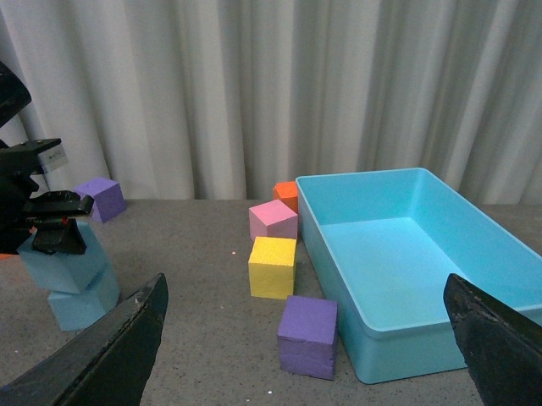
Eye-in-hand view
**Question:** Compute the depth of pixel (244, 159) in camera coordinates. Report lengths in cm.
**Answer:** 70.3 cm

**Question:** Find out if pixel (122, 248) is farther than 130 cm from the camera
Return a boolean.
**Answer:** False

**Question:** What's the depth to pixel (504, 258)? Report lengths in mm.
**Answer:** 426 mm

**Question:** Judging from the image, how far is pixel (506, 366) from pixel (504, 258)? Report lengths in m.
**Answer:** 0.427 m

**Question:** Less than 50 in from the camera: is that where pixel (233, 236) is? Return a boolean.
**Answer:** True

